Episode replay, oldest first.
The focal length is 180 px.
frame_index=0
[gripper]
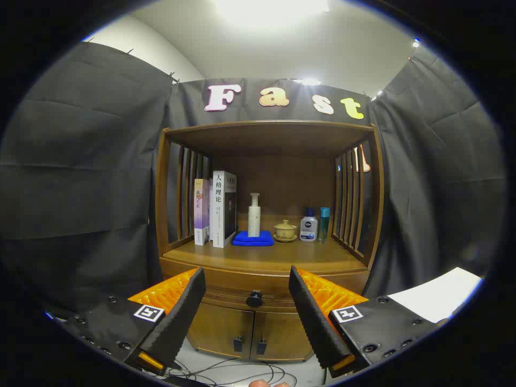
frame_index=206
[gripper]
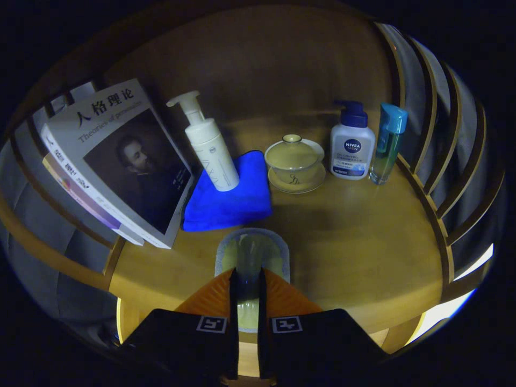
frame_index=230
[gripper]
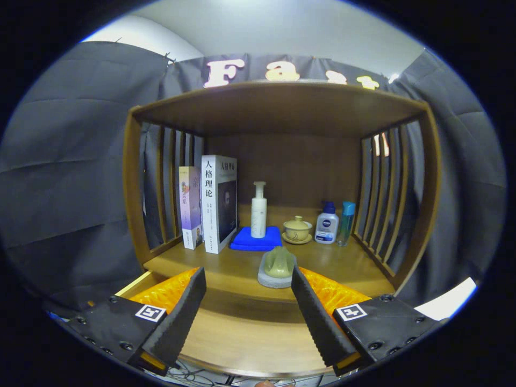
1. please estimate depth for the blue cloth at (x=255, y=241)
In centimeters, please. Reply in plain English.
The picture puts the blue cloth at (x=255, y=241) at a depth of 44.4 centimeters.
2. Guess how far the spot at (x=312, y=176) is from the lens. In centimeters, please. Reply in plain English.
Measured from the camera, the spot at (x=312, y=176) is 53.5 centimeters away.
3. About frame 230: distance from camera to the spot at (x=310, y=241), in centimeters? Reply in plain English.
The spot at (x=310, y=241) is at a depth of 48.3 centimeters.
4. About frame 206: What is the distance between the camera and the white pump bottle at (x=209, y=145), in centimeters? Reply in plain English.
The white pump bottle at (x=209, y=145) lies at roughly 22.3 centimeters from the camera.
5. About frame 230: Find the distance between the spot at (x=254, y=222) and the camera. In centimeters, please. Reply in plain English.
The spot at (x=254, y=222) is at a depth of 49.0 centimeters.
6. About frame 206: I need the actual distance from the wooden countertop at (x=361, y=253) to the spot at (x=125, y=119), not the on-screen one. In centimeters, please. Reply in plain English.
The direct distance between the wooden countertop at (x=361, y=253) and the spot at (x=125, y=119) works out to 35.7 centimeters.
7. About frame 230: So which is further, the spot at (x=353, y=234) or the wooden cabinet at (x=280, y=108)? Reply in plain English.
In terms of distance to the camera, between the spot at (x=353, y=234) and the wooden cabinet at (x=280, y=108) the larger belongs to the spot at (x=353, y=234).
